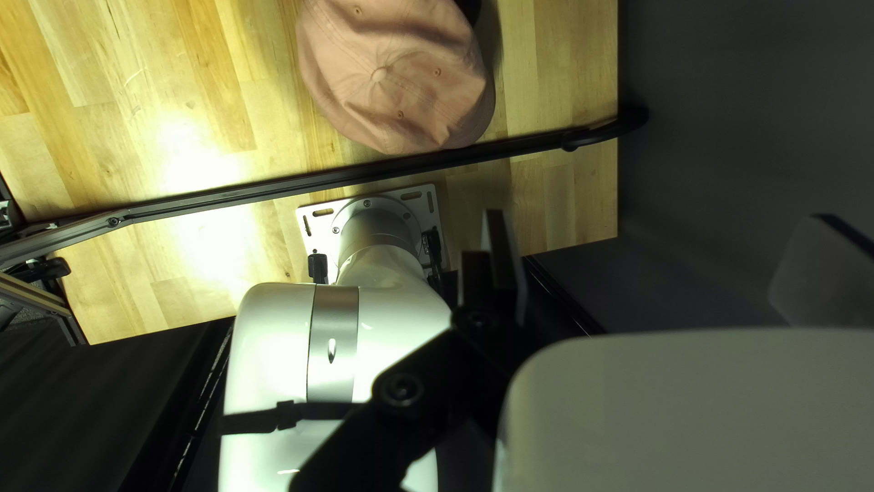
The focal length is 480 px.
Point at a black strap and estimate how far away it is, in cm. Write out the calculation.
Location: (253, 422)
Endpoints: (221, 427), (351, 403)
Span in the image = sqrt((351 - 221)^2 + (427 - 403)^2) = 132 px
Actual span: about 9.6 cm
Depth = focal length * actual span / span in the image = 480 * 9.6 / 132 = 34.9 cm
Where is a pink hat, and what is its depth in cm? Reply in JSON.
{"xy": [389, 58], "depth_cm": 44.2}
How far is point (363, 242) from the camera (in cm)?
49.0
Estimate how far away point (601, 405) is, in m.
0.067
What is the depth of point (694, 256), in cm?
59.0
